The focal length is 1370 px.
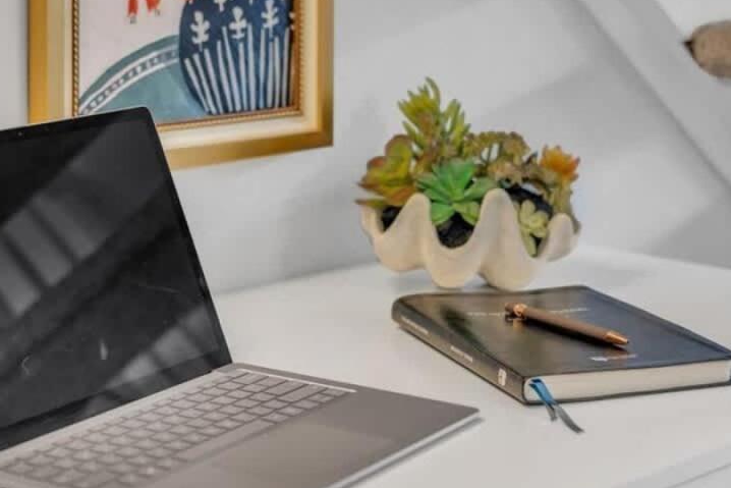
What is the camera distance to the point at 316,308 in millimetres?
1423

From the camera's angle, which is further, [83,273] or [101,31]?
[101,31]

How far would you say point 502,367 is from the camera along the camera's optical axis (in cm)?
114

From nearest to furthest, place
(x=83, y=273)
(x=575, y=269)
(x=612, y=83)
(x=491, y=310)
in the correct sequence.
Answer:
(x=83, y=273) → (x=491, y=310) → (x=575, y=269) → (x=612, y=83)

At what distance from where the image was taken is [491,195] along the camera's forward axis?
1406mm

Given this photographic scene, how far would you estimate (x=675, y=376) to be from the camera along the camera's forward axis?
114 centimetres

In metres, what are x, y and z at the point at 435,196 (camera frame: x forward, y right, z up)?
(1.43, 0.07, 0.05)

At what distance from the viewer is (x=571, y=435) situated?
1038mm

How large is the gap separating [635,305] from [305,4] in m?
0.48

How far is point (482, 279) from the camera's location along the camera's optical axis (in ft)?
4.88

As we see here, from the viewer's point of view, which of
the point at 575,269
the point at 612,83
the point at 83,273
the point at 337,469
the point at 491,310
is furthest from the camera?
the point at 612,83

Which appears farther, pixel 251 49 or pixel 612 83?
pixel 612 83

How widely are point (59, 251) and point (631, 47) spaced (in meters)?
1.03

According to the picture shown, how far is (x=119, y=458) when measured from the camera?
0.95 metres

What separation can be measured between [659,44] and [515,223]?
570 mm

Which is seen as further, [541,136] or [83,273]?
[541,136]

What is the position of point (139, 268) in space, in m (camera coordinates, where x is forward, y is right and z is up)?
(1.15, -0.19, -0.02)

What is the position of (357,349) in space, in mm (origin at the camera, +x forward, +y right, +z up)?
(1258, -7, -97)

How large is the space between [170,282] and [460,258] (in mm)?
355

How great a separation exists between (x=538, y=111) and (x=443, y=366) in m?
0.69

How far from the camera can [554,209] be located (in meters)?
1.44

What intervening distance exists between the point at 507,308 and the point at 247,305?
294 millimetres

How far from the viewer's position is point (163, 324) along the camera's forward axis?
1.15 meters
